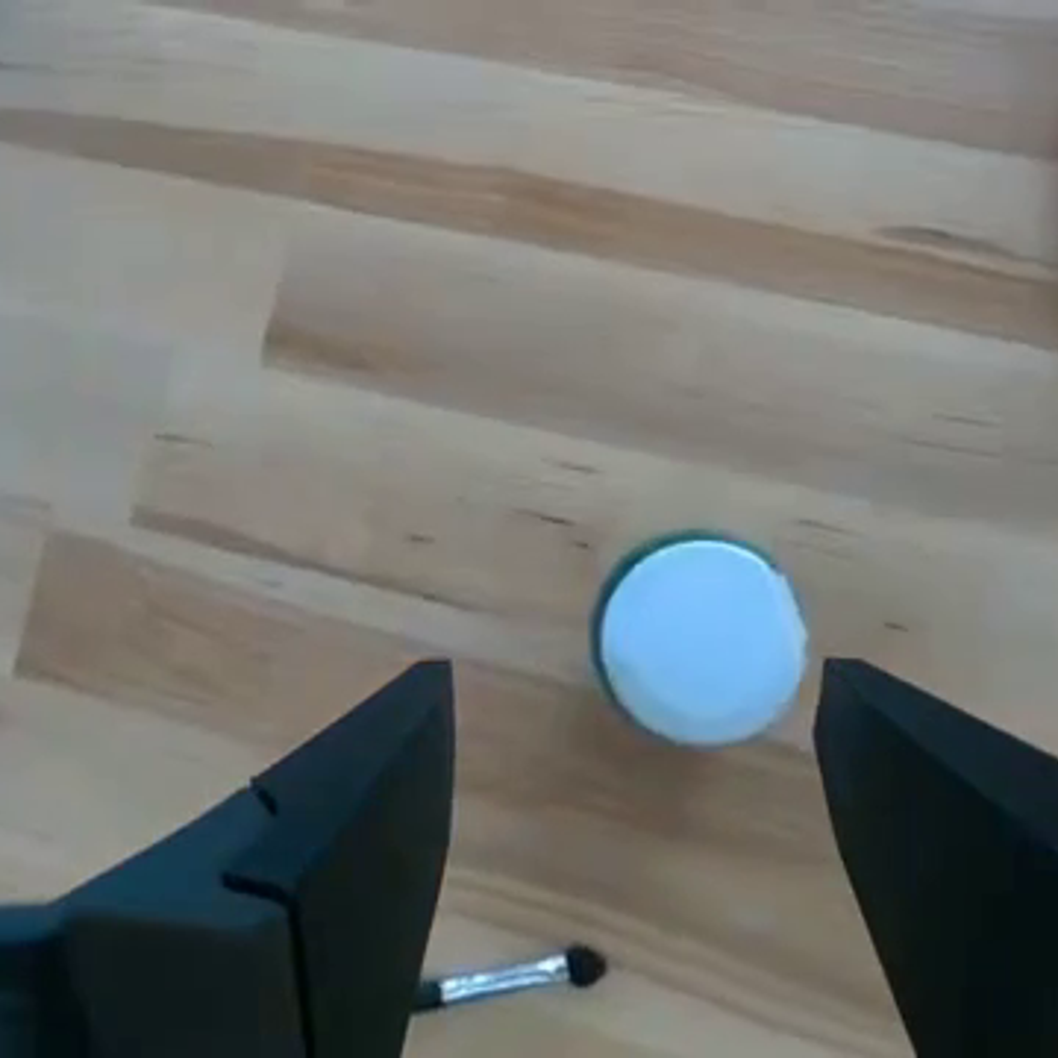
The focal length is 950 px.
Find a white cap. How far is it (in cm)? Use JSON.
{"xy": [700, 633], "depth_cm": 12.7}
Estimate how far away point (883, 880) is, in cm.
8.8
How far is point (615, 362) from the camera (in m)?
0.234
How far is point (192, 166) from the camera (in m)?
0.249
